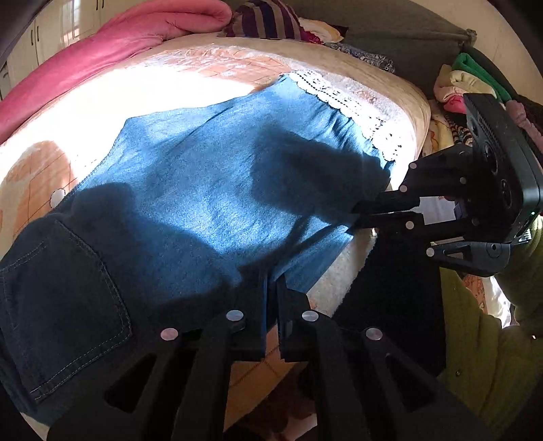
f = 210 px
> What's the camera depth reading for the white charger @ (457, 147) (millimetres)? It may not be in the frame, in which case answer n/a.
n/a
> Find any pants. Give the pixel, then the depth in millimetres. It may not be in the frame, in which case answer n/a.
(210, 190), 141 millimeters
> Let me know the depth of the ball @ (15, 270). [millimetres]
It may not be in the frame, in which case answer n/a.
n/a
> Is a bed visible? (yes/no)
yes
